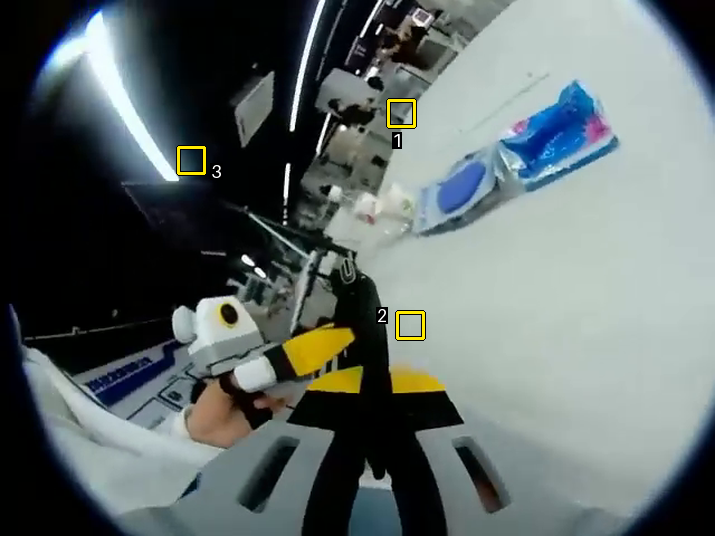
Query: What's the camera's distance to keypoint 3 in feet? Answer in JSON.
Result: {"answer_ft": 8}
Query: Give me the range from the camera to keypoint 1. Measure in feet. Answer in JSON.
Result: {"answer_ft": 9}
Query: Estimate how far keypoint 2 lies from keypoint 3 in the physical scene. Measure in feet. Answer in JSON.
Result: {"answer_ft": 12}
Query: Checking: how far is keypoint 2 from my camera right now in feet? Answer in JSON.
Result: {"answer_ft": 1}
